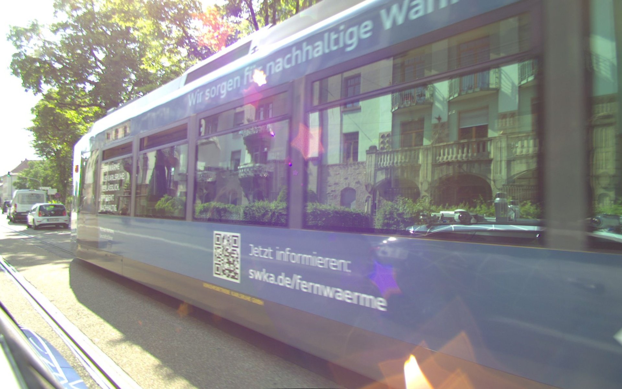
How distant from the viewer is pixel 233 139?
703 centimetres

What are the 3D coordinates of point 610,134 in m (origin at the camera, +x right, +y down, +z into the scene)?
(1.35, -0.25, 1.43)

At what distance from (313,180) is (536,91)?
2761mm

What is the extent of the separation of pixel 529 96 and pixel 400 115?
149cm

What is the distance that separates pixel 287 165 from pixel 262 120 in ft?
2.21

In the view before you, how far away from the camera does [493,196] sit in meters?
3.86

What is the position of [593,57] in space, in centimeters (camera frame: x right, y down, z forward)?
(136, -62, 153)

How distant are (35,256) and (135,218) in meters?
6.64

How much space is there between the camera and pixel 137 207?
485 centimetres

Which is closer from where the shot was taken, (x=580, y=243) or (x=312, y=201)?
(x=580, y=243)

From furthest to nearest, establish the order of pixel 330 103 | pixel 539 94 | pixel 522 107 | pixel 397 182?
pixel 522 107 > pixel 539 94 > pixel 330 103 > pixel 397 182

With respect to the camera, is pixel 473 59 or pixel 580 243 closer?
pixel 580 243

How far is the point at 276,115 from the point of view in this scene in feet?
9.67

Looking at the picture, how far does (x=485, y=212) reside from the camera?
12.0 feet

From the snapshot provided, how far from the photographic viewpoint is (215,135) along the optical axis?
146 inches

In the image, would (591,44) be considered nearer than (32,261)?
Yes

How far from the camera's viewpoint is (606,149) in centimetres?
147

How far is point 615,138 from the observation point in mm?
1418

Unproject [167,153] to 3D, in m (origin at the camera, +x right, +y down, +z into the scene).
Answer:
(-3.78, -1.05, 8.81)

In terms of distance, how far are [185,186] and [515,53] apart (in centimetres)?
359

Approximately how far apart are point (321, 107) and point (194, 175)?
1943mm

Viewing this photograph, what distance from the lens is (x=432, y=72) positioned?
79.6 inches

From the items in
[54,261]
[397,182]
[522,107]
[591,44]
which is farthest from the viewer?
[54,261]
